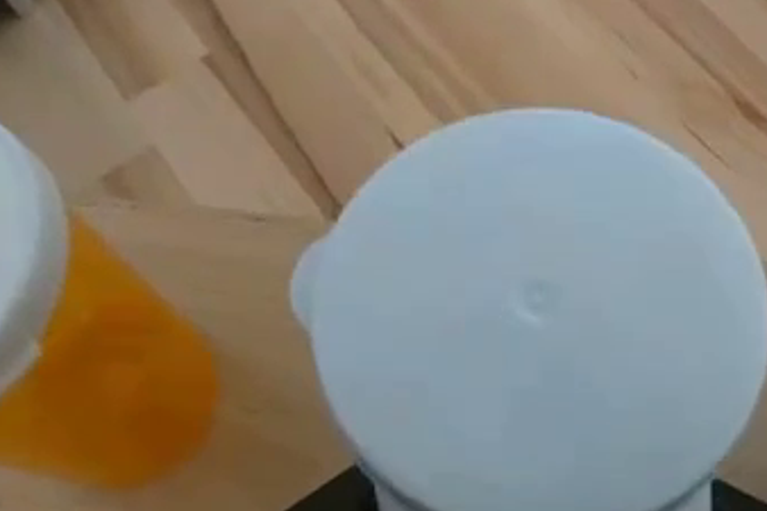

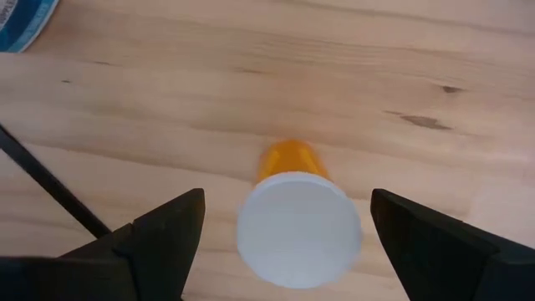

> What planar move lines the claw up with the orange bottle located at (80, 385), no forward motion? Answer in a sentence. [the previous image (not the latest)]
To face the orange bottle located at (80, 385) head-on, the hand should translate 6.6 centimeters left and 1.6 centimeters up.
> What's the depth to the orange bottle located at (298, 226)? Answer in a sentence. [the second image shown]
The distance between the lens and the orange bottle located at (298, 226) is 9.3 centimeters.
